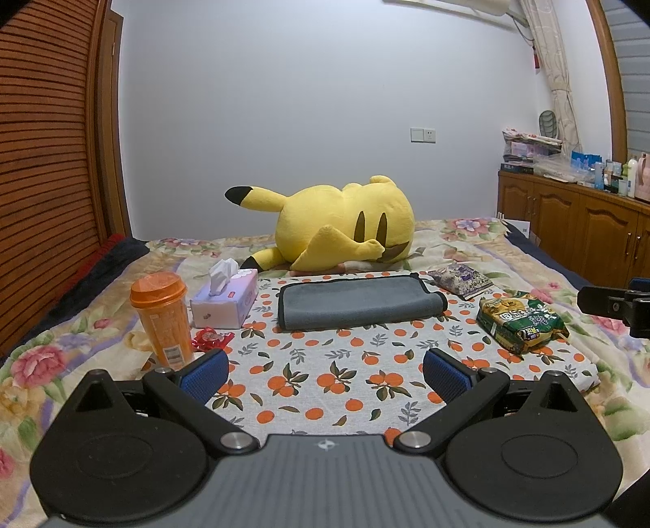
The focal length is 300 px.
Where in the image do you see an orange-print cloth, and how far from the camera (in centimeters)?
(325, 378), 39.3 centimeters

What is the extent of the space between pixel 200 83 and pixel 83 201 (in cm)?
126.8

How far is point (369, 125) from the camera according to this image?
1.691 m

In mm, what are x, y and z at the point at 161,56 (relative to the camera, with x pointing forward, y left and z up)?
(1358, 1101, 1488)

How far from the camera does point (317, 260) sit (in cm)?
75.5

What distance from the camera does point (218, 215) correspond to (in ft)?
5.987

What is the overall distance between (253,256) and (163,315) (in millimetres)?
497

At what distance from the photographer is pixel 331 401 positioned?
350 millimetres

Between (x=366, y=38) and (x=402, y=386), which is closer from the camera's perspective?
(x=402, y=386)

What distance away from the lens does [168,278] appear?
0.376 m

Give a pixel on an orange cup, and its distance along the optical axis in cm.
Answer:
(163, 321), 35.6 cm

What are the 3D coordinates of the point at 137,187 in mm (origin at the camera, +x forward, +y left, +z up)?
(1690, 1296, 632)

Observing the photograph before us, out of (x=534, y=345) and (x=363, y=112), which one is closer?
(x=534, y=345)

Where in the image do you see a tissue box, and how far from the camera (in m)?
(226, 303), 0.499 m

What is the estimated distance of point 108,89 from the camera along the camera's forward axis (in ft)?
4.118

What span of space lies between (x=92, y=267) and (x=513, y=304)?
1.049 metres

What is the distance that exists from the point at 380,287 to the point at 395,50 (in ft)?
5.786

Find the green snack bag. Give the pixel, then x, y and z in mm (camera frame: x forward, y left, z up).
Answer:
(520, 323), at (414, -311, -69)

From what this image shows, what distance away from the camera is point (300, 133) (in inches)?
66.17

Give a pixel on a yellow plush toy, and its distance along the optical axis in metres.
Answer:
[345, 228], 0.794 metres

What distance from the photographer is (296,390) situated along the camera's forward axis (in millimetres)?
371

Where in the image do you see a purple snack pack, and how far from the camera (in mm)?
(461, 280), 613 mm
